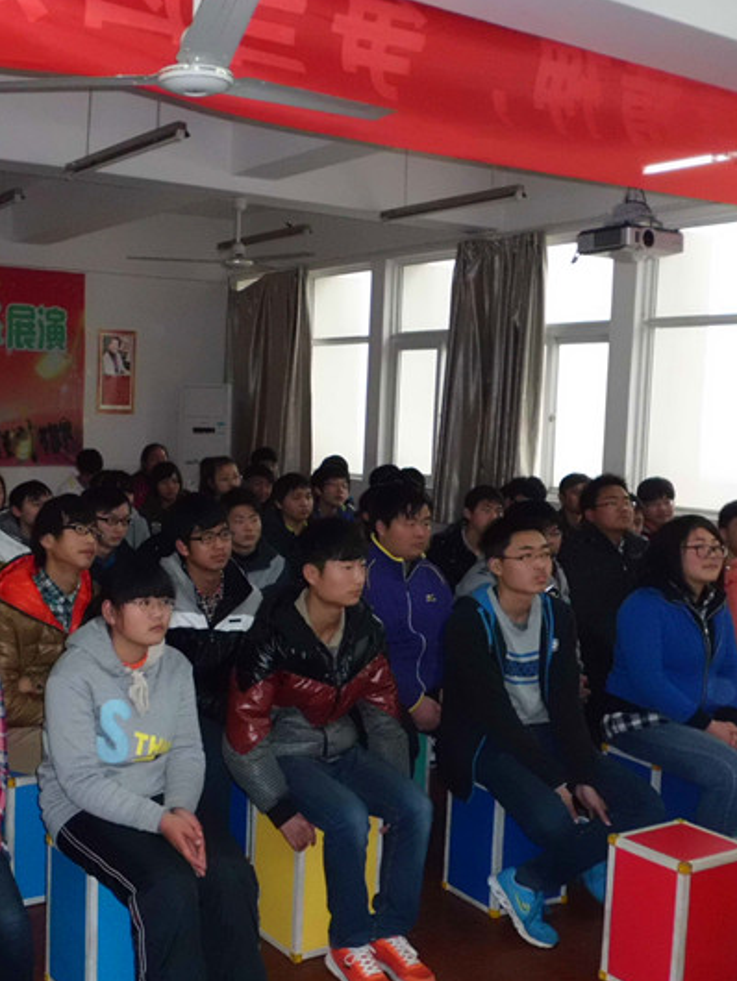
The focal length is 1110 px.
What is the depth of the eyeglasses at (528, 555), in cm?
375.9
